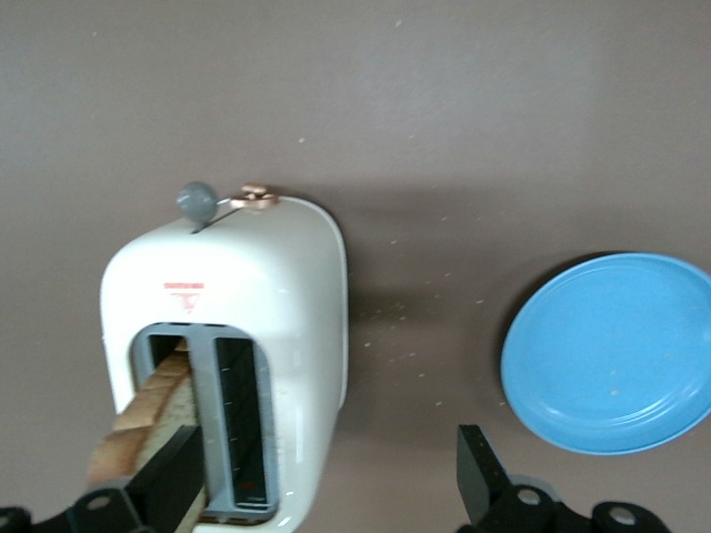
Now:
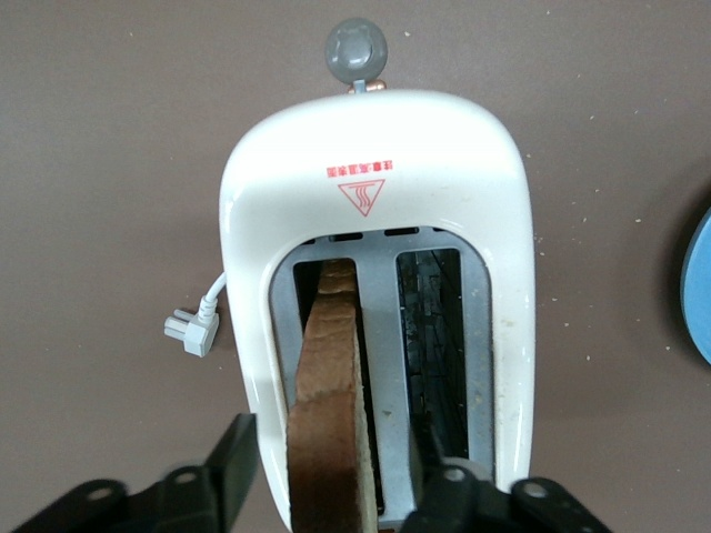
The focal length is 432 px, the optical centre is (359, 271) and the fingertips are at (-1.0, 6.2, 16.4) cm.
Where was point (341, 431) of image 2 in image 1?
[124, 456]
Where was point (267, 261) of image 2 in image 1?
[130, 333]
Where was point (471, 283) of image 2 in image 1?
[261, 363]
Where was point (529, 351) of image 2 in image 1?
[301, 410]
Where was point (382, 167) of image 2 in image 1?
[198, 286]
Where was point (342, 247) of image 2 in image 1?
[178, 329]
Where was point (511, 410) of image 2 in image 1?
[290, 447]
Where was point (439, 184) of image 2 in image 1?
[233, 301]
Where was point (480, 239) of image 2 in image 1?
[262, 337]
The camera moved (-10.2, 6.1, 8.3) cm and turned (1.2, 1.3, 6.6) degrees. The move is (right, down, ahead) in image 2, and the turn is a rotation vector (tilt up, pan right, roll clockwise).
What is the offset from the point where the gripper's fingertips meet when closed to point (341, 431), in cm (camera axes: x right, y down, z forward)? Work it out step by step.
Match in image 1: (124, 456)
Lens distortion: small
Corrected for the turn = (124, 456) rotated by (-1.2, -1.3, -6.6) degrees = (133, 496)
Shift in x = 133 − 341 = -208 px
Pixels from centre = 133 − 359 = -226 px
Depth = (focal length × move right − pixels from centre × move ahead) / shift = (432 × (-10.2) − (-226) × 8.3) / (-208) = (-4406.4 − (-1875.8)) / (-208) = -2530.6 / (-208) = 12.2 cm
Right of the camera = (x − centre x) × depth / focal length = (341 − 359) × 12.2 / 432 = -0.5 cm
Down from the camera = (y − centre y) × depth / focal length = (431 − 271) × 12.2 / 432 = 4.5 cm
From the fingertips = (right, down, depth) − fingertips = (-0.5, 4.5, 12.2) − (-1.0, 6.2, 16.4) = (0.5, -1.7, -4.2) cm
Would the fingertips close on that exact spot? no
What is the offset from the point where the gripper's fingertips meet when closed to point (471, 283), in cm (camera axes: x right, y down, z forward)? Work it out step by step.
Match in image 1: (261, 363)
Lens distortion: small
Corrected for the turn = (261, 363) rotated by (-1.2, -1.3, -6.6) degrees = (262, 384)
Shift in x = 262 − 471 = -209 px
Pixels from centre = 262 − 359 = -97 px
Depth = (focal length × move right − pixels from centre × move ahead) / shift = (432 × (-10.2) − (-97) × 8.3) / (-209) = (-4406.4 − (-805.1)) / (-209) = -3601.3 / (-209) = 17.2 cm
Right of the camera = (x − centre x) × depth / focal length = (471 − 359) × 17.2 / 432 = 4.5 cm
Down from the camera = (y − centre y) × depth / focal length = (283 − 271) × 17.2 / 432 = 0.5 cm
From the fingertips = (right, down, depth) − fingertips = (4.5, 0.5, 17.2) − (-1.0, 6.2, 16.4) = (5.5, -5.7, 0.8) cm
Would the fingertips close on that exact spot? no
